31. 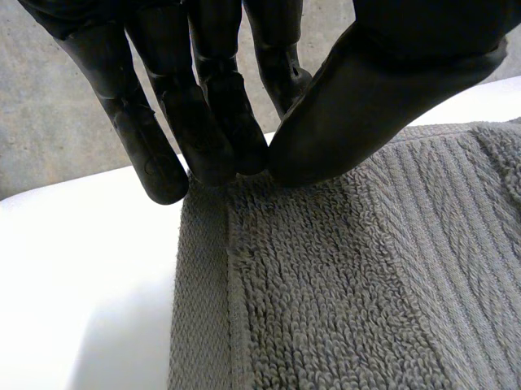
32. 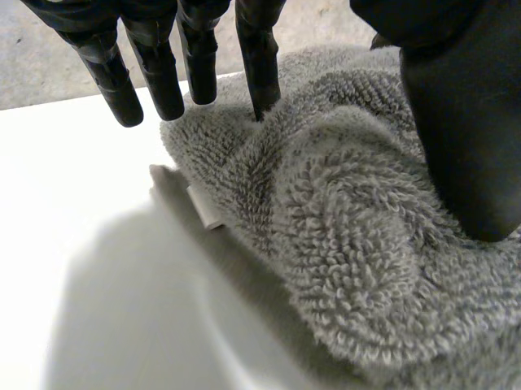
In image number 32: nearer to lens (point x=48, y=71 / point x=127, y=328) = Point x=127, y=328.
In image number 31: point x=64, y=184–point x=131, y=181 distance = 11.8 centimeters.
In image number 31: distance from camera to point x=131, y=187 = 48.6 centimeters.
